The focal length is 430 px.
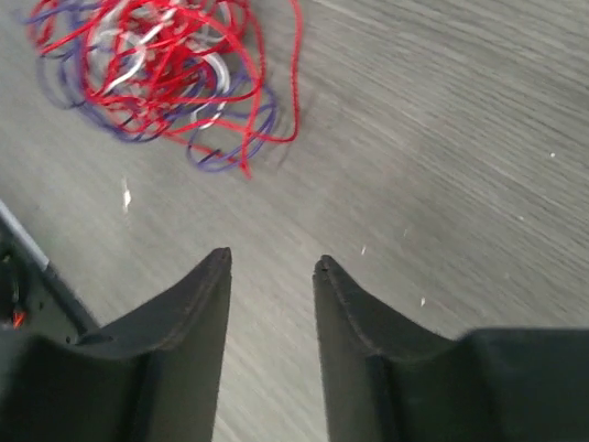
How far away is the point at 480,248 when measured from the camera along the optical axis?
0.586 ft

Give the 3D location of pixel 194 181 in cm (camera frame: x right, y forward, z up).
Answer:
(-5.9, 25.2, 2.3)

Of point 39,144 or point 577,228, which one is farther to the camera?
point 39,144

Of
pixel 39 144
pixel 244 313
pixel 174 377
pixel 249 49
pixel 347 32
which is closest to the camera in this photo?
pixel 174 377

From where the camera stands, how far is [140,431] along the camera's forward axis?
62 mm

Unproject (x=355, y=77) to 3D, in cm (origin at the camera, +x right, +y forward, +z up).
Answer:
(2.8, 19.7, 6.6)

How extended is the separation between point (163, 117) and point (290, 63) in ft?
0.240

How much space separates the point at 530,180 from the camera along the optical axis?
6.57 inches

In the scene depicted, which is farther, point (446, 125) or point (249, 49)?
point (249, 49)

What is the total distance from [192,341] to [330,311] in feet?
0.116

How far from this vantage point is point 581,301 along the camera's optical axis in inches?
6.43

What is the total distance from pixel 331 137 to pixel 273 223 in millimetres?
55

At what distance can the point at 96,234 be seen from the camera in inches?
11.94

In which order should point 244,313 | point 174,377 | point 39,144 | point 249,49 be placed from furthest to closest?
point 39,144 > point 244,313 > point 249,49 > point 174,377

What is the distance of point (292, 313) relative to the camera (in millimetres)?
227

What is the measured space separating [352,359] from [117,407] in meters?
0.041

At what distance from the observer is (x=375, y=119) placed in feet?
0.637

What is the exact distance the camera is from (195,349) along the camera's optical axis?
9.1cm

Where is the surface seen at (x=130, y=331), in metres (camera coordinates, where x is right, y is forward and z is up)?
(-0.031, 0.080, -0.021)

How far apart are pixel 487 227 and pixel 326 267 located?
0.272 ft

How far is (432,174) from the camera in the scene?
0.606 feet

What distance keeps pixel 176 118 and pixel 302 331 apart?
136mm

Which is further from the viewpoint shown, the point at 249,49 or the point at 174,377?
the point at 249,49
